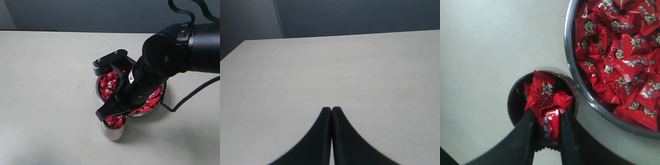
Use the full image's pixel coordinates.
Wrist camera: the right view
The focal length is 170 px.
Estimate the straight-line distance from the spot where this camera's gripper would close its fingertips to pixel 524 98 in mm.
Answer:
61

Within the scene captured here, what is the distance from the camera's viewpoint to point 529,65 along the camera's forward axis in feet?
0.790

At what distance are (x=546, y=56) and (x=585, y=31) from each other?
6.6 centimetres

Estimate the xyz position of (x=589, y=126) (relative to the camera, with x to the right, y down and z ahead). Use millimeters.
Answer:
(56, 71, 235)

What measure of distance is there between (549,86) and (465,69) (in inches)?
6.13

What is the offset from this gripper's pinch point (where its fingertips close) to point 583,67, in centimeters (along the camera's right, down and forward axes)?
(4.2, -4.2, 9.0)

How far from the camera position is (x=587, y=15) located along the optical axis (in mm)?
210

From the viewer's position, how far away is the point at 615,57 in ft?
0.701

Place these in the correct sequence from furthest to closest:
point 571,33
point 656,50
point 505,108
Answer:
point 505,108
point 656,50
point 571,33

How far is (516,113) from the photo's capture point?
0.168m

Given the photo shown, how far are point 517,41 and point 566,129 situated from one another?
182 millimetres

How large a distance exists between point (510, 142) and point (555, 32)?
7.41 inches

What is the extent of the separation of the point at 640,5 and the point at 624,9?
2.1 centimetres

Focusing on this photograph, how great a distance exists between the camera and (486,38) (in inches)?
9.65

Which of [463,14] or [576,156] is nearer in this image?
[576,156]

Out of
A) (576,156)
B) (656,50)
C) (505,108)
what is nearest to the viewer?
(576,156)

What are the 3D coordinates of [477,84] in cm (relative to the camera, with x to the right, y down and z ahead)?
(-10.6, 1.4, 24.9)

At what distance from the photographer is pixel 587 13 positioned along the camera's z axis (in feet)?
0.696

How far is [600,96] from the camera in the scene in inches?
8.33

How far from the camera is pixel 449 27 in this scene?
25.0cm

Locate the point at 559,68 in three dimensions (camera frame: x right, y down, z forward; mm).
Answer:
(14, -9, 237)

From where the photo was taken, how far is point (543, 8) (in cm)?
23.6

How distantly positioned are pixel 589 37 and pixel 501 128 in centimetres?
17.6

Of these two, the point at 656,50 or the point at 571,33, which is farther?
the point at 656,50

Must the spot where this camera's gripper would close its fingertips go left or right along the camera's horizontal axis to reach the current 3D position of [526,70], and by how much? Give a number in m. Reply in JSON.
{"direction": "left", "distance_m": 0.032}

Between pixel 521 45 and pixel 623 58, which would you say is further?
pixel 521 45

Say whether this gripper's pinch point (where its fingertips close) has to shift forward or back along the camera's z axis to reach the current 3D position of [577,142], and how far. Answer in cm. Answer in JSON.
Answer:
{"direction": "back", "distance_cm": 4.9}
